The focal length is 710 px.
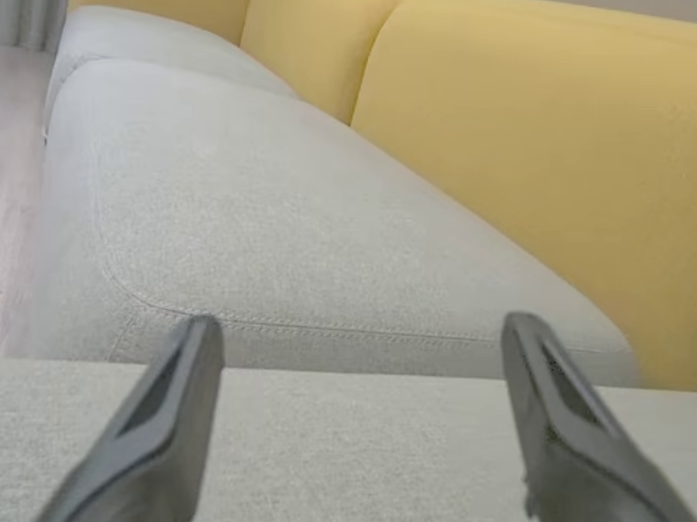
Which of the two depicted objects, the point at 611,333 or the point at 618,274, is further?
the point at 618,274

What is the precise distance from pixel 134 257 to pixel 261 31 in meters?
2.013

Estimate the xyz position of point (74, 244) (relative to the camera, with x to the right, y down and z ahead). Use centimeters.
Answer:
(-24.3, -1.5, 62.9)

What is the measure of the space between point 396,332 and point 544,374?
1.617 ft

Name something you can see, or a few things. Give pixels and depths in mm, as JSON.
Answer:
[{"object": "yellow backrest", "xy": [660, 165], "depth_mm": 804}]

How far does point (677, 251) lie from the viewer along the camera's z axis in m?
0.761

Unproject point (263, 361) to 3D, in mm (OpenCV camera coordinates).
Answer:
(-64, 75, 529)

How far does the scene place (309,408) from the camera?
354mm

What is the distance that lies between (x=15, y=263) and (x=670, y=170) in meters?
1.047

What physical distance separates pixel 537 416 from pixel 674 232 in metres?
0.761

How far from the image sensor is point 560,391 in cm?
8.7

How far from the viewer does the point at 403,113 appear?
1.419 metres

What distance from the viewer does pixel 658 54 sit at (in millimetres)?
858

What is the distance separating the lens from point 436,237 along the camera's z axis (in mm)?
769

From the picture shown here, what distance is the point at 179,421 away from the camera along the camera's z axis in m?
0.083

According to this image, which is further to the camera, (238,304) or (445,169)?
(445,169)

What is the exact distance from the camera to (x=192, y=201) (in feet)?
2.194

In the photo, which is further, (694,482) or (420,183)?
(420,183)
